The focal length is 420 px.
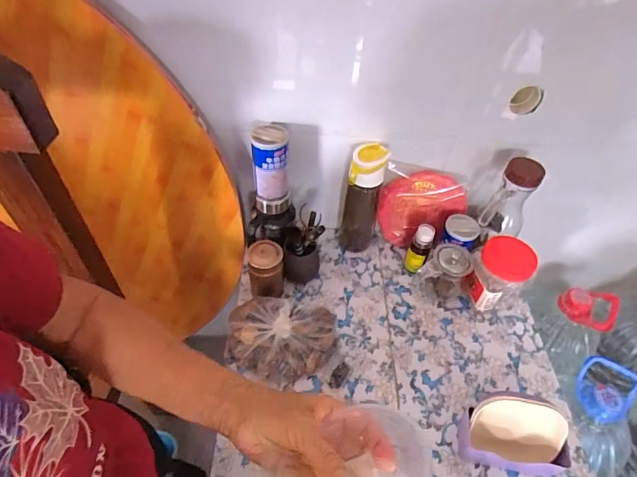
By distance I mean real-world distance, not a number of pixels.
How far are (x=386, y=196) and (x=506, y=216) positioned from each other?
9.34 inches

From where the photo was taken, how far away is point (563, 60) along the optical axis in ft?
2.339

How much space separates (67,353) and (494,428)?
0.599 metres

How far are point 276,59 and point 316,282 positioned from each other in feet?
1.410

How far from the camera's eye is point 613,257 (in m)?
1.060

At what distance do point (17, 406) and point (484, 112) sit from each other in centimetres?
78.8

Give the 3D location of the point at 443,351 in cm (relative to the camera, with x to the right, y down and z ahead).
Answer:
(23.3, 21.1, 78.2)

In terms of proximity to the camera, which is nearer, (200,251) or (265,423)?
(265,423)

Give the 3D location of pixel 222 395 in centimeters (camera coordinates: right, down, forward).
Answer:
(-7.9, 13.1, 34.5)

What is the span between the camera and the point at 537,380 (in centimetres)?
75.4

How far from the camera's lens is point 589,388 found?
851mm

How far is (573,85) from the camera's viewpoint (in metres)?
0.737

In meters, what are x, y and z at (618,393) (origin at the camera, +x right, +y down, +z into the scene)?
(0.600, 0.311, 0.836)

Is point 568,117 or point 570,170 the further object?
point 570,170

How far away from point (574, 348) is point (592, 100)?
0.646 meters

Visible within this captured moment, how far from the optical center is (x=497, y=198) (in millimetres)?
789

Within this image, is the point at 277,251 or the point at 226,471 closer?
the point at 226,471

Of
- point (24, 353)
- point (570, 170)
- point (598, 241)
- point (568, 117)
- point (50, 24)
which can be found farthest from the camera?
point (598, 241)

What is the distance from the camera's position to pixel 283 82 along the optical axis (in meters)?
0.731

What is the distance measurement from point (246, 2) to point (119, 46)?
203 mm

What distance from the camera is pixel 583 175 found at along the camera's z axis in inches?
34.74

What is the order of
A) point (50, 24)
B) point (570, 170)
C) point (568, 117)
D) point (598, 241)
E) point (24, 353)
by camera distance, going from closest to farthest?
1. point (24, 353)
2. point (50, 24)
3. point (568, 117)
4. point (570, 170)
5. point (598, 241)

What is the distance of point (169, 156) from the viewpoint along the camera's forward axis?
0.740 meters
